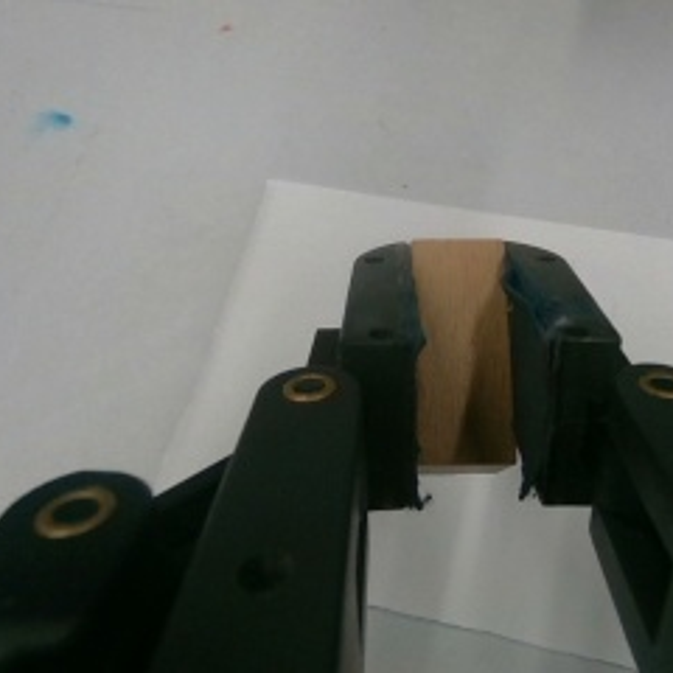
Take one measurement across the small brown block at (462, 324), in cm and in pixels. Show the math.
Real span ≈ 3.9 cm
Edges: (459, 238), (467, 468)
Span in the image = √((467 − 459)² + (468 − 238)²) = 230 px
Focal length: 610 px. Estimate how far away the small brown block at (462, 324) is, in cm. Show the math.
Distance = focal length × real span ÷ span in the image = 610 × 3.9 ÷ 230 = 10.3 cm
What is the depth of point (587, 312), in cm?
8.7
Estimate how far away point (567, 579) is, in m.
0.133
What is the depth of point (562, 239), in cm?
15.8
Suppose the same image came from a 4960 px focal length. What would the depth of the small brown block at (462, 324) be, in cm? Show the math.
Distance = focal length × real span ÷ span in the image = 4960 × 3.9 ÷ 230 = 84.1 cm
